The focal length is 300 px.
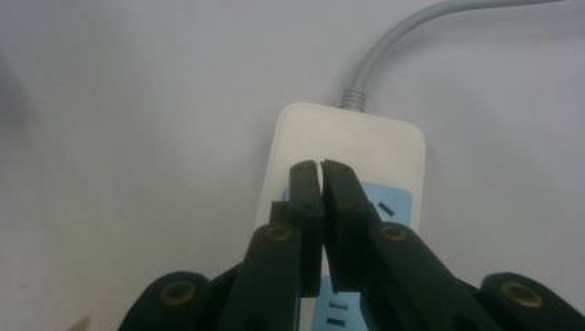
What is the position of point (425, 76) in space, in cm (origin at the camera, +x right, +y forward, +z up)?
(7.9, 17.4, 5.3)

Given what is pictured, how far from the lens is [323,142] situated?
13.5 centimetres

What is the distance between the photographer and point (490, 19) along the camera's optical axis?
7.22 inches

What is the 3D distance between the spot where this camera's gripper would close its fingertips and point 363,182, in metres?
0.029

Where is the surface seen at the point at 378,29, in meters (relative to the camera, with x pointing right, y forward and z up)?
(0.053, 0.179, 0.082)

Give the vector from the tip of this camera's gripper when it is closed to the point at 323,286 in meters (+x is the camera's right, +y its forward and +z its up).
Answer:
(0.004, 0.008, -0.040)

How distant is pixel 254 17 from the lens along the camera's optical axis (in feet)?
0.589

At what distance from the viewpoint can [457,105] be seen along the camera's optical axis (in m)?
0.171

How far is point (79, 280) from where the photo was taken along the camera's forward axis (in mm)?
147

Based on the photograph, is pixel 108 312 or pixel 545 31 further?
pixel 545 31

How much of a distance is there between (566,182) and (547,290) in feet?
0.494

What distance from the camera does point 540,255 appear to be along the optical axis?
15.5 cm

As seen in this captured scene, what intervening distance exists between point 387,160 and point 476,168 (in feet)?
0.218

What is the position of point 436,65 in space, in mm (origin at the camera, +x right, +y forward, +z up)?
(86, 176, 60)

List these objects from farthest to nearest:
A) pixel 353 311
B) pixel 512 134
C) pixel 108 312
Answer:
pixel 512 134 → pixel 108 312 → pixel 353 311

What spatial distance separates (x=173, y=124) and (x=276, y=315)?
5.51 inches

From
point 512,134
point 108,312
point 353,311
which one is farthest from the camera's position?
point 512,134

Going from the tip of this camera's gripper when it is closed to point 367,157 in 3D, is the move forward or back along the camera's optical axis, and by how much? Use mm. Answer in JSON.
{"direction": "forward", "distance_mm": 21}

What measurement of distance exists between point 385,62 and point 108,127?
0.161 meters

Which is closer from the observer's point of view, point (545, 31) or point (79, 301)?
point (79, 301)

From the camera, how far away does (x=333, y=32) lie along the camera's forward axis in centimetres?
17.8

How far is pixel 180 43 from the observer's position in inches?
6.89

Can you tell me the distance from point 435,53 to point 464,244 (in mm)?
111

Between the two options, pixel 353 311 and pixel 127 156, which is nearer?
pixel 353 311

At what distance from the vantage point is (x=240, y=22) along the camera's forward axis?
0.179 metres

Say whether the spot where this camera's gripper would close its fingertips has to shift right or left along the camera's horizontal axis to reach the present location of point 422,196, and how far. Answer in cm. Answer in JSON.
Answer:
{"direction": "right", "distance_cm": 6.1}

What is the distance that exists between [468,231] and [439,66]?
3.74 inches
